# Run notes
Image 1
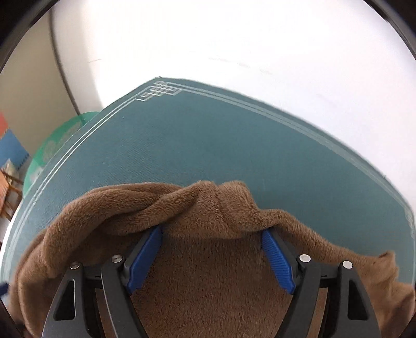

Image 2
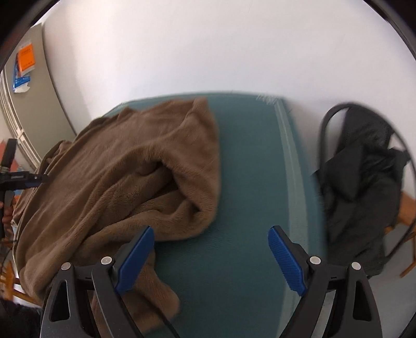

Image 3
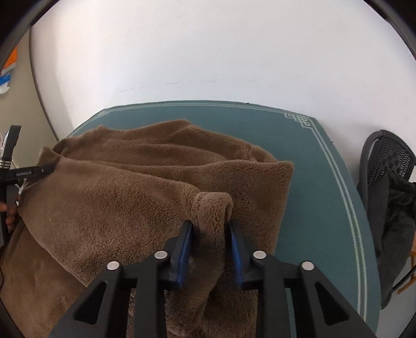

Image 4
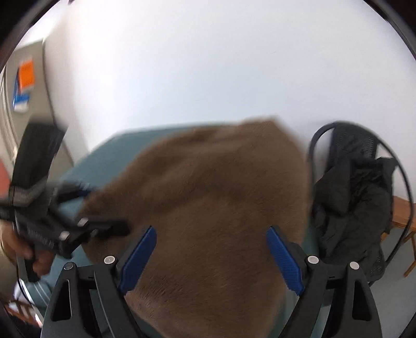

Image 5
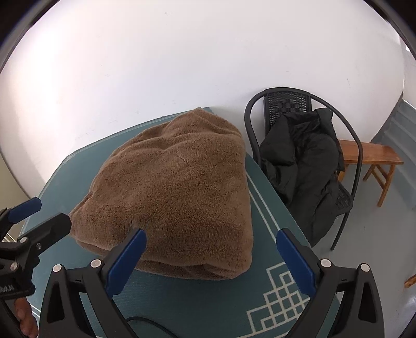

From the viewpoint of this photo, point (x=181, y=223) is 123 mm away.
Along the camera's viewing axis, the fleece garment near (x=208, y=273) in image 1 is 102 mm out.
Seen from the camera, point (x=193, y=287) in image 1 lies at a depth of 96 mm.
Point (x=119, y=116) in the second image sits 397 mm from the camera.
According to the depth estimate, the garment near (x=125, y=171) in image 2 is 190 mm from the camera.
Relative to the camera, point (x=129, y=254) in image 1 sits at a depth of 73 mm.
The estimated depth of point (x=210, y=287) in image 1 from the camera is 97 mm.
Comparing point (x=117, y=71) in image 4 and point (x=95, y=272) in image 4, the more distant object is point (x=117, y=71) in image 4.
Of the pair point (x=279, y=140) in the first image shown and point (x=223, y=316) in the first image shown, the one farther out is point (x=279, y=140) in the first image shown.
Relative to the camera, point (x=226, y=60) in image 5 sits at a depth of 547 mm.
